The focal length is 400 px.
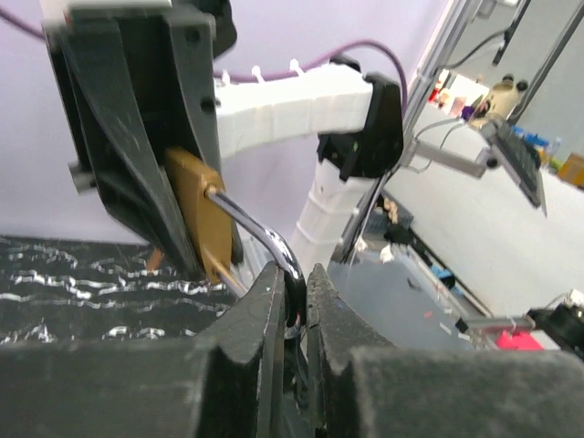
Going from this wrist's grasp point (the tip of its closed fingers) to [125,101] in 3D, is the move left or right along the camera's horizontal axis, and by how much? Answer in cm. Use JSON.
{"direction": "left", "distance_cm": 7.6}

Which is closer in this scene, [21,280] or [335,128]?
[335,128]

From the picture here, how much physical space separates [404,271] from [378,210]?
1.991 m

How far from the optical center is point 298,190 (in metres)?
0.873

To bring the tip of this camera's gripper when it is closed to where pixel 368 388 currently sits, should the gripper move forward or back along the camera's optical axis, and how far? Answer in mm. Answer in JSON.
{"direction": "back", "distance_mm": 117}

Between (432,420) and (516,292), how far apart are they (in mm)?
2699

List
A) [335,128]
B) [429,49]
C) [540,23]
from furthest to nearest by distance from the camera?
[540,23], [429,49], [335,128]

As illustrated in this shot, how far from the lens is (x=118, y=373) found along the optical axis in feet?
0.107

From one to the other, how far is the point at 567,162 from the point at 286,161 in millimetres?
2143

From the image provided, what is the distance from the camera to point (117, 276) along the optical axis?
676mm

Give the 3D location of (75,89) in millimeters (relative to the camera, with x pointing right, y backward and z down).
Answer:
(-97, -178, -58)

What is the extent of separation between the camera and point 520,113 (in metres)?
2.668

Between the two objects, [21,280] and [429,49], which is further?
[429,49]

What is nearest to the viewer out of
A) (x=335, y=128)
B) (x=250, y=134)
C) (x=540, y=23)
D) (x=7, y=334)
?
(x=250, y=134)

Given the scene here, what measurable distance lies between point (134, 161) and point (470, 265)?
2.798 metres

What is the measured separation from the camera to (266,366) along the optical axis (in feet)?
0.198

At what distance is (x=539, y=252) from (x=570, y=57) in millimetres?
1283

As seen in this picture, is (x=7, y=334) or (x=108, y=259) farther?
(x=108, y=259)

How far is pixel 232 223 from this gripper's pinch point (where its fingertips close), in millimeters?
46

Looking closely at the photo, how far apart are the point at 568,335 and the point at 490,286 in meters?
1.678

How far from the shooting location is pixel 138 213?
0.693 ft

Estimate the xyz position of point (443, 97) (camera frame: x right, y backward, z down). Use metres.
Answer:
(1.238, -3.203, -0.997)

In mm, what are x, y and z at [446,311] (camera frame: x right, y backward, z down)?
(372, -936, 223)

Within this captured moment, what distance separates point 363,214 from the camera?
3.006 ft

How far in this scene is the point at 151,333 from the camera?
23.61 inches

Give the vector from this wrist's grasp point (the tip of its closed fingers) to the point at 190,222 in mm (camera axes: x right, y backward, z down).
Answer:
(-48, -33, -18)

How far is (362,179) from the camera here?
0.482 m
